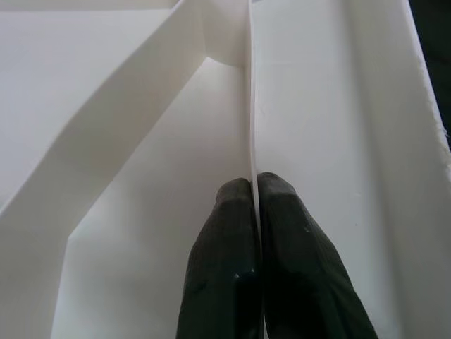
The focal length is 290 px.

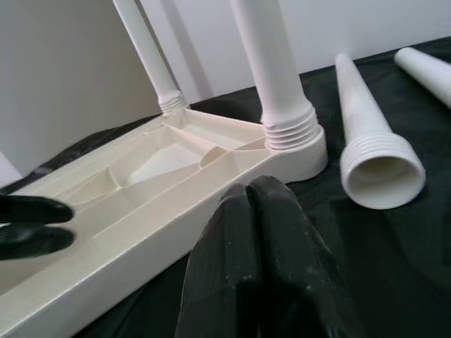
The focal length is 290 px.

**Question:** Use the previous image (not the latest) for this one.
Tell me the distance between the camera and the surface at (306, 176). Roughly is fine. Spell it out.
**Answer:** Five inches.

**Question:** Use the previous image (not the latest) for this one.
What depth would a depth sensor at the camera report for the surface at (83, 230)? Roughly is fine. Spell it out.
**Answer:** Five inches.

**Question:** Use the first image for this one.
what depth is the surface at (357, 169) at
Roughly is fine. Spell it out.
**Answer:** Four inches.

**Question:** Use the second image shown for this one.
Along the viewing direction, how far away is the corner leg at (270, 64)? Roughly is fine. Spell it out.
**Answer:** Eight inches.

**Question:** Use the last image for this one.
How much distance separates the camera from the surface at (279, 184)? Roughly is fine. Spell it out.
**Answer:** Three inches.

